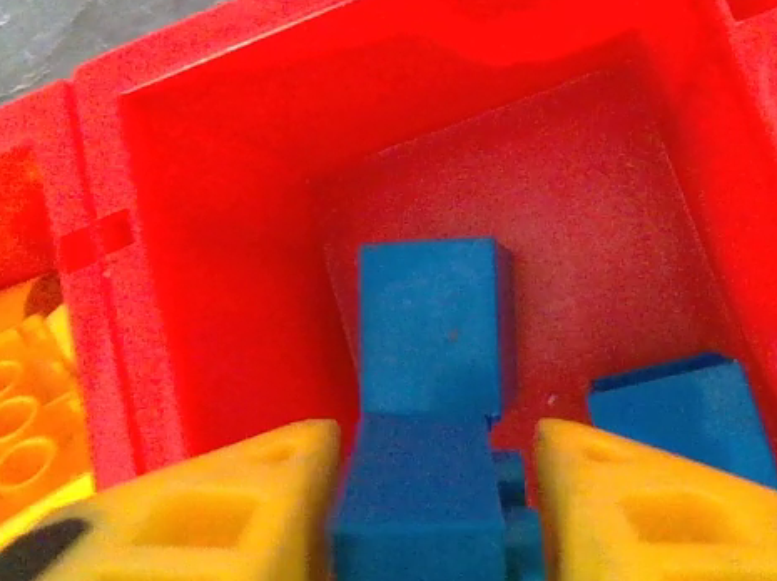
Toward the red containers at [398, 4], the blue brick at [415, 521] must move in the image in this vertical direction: up.
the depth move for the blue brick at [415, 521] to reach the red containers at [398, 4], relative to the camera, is farther
